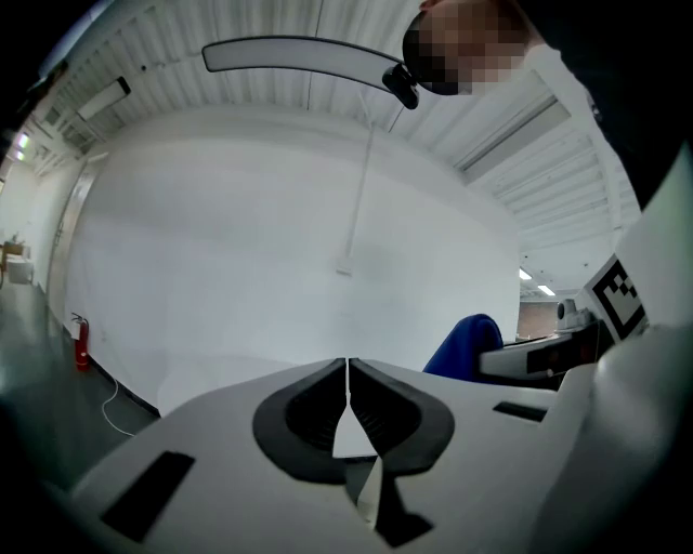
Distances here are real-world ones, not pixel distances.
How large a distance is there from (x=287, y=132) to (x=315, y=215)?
74.0cm

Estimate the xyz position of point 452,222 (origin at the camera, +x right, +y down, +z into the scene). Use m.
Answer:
(0.846, -0.458, 1.139)

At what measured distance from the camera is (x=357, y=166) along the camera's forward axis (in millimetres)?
995

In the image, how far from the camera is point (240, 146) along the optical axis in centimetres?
82.5

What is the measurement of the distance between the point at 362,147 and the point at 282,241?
92.8 cm

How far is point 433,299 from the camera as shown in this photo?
1.02 m

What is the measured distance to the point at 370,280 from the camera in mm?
934

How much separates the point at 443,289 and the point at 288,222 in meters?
1.09

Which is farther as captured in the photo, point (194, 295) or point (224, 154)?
point (224, 154)

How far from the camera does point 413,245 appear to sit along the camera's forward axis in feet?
3.36

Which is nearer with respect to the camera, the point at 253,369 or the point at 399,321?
the point at 253,369

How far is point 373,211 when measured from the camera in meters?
0.98

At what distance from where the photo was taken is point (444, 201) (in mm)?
1147

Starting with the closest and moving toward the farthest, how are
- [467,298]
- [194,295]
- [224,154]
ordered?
1. [194,295]
2. [224,154]
3. [467,298]

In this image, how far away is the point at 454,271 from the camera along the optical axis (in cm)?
109.0

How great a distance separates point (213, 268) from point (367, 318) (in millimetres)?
898

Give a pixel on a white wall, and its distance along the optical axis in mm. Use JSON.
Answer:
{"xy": [238, 237], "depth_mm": 790}

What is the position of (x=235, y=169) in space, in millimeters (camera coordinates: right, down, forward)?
(-705, -704, 809)
